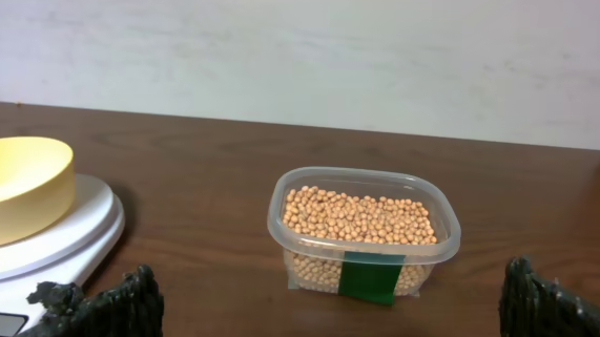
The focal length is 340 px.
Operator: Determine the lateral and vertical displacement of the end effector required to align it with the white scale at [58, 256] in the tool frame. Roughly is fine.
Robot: Left 21cm and down 9cm.
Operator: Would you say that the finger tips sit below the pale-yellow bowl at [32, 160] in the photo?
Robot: Yes.
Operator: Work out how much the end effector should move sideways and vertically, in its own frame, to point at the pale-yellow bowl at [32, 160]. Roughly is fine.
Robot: Left 28cm and down 4cm.
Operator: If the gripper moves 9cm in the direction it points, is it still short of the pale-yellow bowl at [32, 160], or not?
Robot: Yes.
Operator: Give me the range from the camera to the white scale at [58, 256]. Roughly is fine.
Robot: 27cm.
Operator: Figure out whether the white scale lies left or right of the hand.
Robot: Left.
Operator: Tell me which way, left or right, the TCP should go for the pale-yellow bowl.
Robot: Left.
